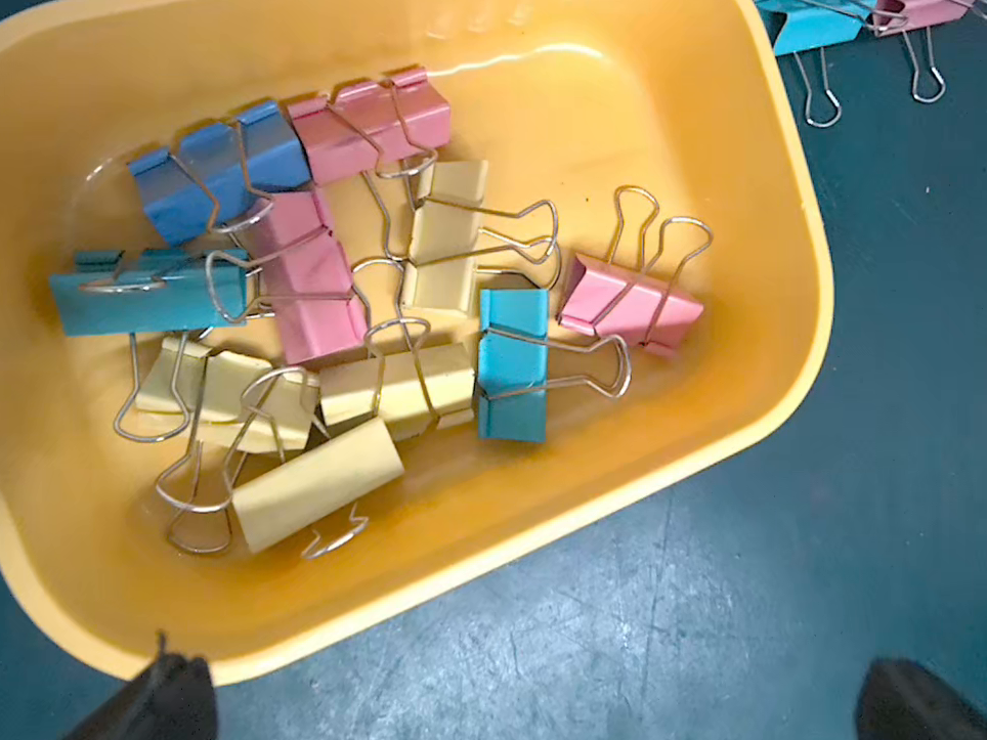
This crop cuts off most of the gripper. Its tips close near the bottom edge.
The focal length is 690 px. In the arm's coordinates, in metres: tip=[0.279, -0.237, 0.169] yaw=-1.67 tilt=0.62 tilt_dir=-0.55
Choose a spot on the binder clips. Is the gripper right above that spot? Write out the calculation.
Binder clips: at (308, 280)
Going straight down, the gripper lands at: (420, 522)
Offset right in the image ≈ -0.034 m
Offset up in the image ≈ 0.070 m
Image right, in the arm's axes = (cos(yaw), sin(yaw)) = (cos(-1.67), sin(-1.67)) = (-0.099, -0.995)
Image up, in the arm's axes = (-sin(yaw), cos(yaw)) = (0.995, -0.099)
Move = offset right · image right + offset up · image up = -0.034 · (-0.099, -0.995) + 0.070 · (0.995, -0.099) = (0.073, 0.027) m
Target = tip + move = (0.279, -0.237) + (0.073, 0.027) = (0.352, -0.210) m
Distance to move = √(0.073² + 0.027²) = 0.078 m
Lined up (within 0.02 m)? 0.078 ≥ 0.02, so no
